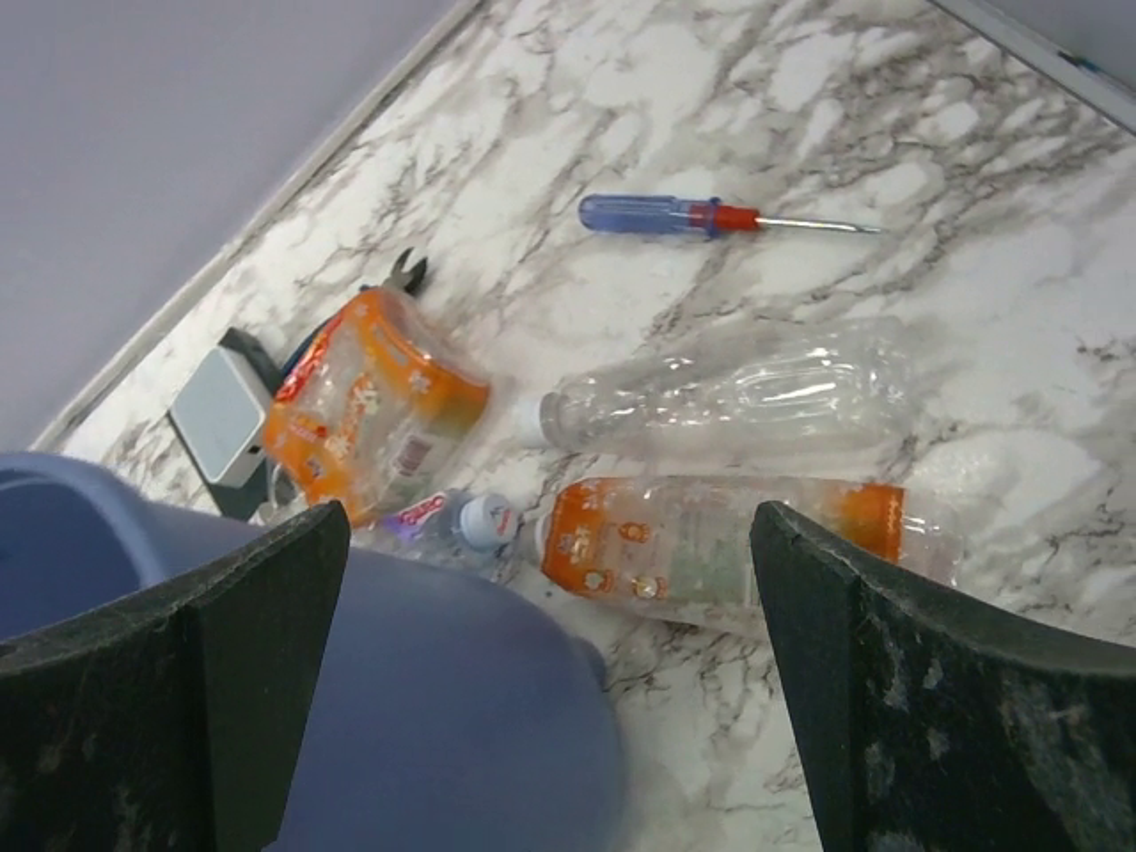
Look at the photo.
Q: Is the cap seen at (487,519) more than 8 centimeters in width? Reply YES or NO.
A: NO
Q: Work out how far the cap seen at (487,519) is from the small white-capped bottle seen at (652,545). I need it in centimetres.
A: 10.7
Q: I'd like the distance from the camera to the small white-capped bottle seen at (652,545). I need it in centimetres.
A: 34.4
